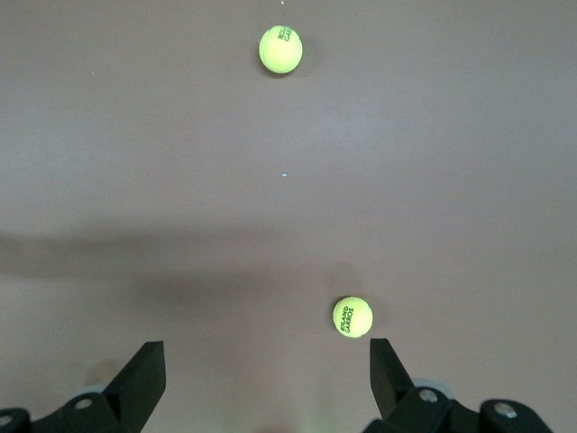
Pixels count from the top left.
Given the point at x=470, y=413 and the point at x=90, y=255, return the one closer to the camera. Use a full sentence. For the point at x=470, y=413 versus the point at x=90, y=255, closer to the camera is the point at x=470, y=413.
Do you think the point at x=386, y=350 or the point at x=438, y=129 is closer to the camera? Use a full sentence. Of the point at x=386, y=350 and the point at x=438, y=129, nearest the camera position is the point at x=386, y=350.
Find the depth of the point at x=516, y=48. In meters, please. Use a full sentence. The camera sees the point at x=516, y=48 at a depth of 0.581 m.
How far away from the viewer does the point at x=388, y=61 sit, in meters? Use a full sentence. By my estimate, the point at x=388, y=61 is 0.584 m from the camera.
